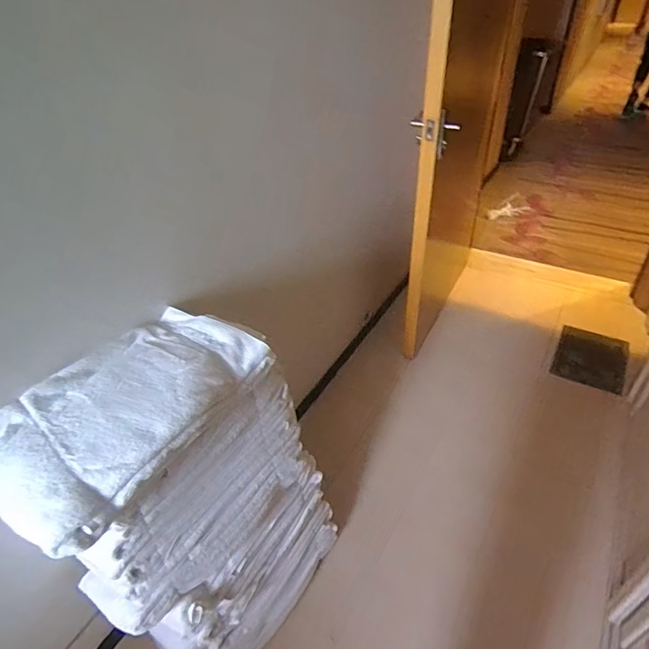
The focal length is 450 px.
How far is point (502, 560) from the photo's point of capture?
1328mm

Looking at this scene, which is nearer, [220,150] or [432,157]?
[220,150]

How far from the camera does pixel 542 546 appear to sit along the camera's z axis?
1.36 metres

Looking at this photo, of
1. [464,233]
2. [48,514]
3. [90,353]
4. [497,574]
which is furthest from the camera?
[464,233]

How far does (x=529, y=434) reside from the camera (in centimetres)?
171.9

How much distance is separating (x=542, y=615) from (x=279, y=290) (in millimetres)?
1234

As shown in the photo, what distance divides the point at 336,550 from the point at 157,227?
3.506ft

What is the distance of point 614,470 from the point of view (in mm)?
1531

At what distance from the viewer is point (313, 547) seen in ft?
4.29

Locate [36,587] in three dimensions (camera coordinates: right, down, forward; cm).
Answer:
(-63.8, 58.4, 100.8)

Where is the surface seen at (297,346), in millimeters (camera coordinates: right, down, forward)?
(-102, 86, 1717)

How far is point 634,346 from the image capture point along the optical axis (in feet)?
6.93

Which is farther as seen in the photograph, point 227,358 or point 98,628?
point 98,628

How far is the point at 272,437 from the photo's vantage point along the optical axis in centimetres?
107.9

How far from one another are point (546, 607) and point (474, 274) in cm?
195.5

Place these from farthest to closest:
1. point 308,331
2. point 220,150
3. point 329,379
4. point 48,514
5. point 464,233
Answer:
point 464,233 > point 329,379 > point 308,331 > point 220,150 > point 48,514

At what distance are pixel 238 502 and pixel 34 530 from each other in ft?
1.41

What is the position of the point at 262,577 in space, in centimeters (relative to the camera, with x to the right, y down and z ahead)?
(-15.6, 63.5, 112.9)

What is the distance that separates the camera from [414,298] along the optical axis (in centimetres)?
184.1

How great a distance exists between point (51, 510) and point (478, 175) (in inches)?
88.59

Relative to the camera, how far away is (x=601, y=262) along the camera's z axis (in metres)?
2.50

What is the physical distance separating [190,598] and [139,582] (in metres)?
0.14

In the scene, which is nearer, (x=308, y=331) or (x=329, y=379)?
(x=308, y=331)
